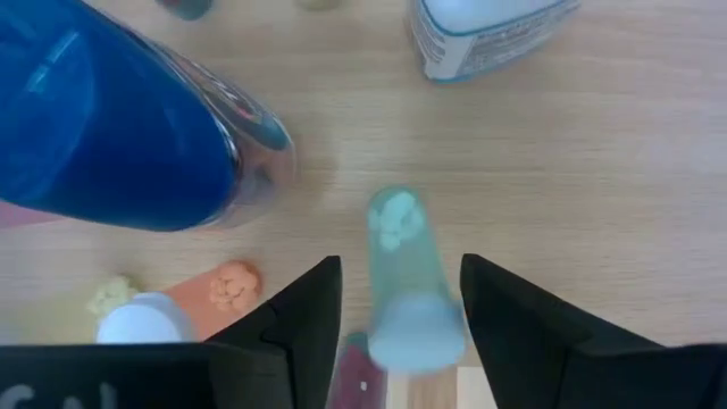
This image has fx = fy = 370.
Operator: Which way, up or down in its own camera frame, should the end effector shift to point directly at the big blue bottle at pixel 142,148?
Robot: up
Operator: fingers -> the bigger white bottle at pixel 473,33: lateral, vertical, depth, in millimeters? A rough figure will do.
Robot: 16 mm to the right, then 65 mm up, then 5 mm forward
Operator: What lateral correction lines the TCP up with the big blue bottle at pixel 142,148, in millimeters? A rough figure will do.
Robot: 54 mm to the left
